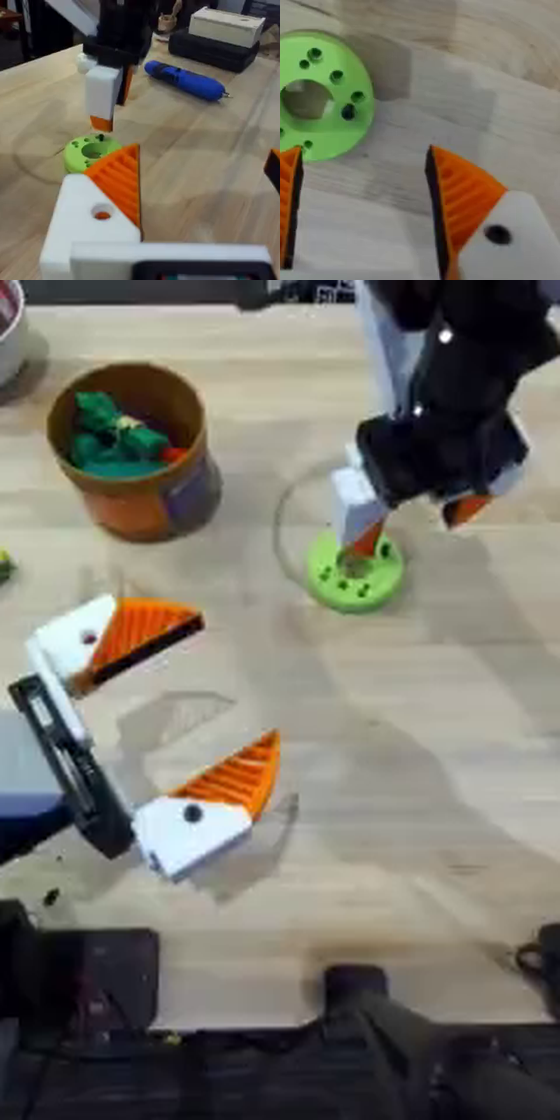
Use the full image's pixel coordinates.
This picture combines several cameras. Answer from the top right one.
[request] Do you think the disc seen at (305, 93) or the surface at (536, 235) is closer to the camera?
[reply] the surface at (536, 235)
[request] Compare the surface at (312, 225) with the surface at (428, 27): which one is closer to the camera?
[reply] the surface at (428, 27)
[request] the depth at the surface at (545, 118)?
[reply] roughly 28.3 centimeters
[request] Okay, the surface at (354, 71) versus the surface at (513, 153): which one's closer to the camera?
[reply] the surface at (354, 71)
[request] Depth of the surface at (410, 82) from the viewer?
[reply] roughly 24.8 centimeters
[request] Between the disc seen at (305, 93) and the surface at (428, 27), what's the distance?
[reply] roughly 9.3 centimeters
[request] If you measured straight from the surface at (513, 153) to the surface at (354, 71) with a ruler, what would you get?
[reply] roughly 14.8 centimeters
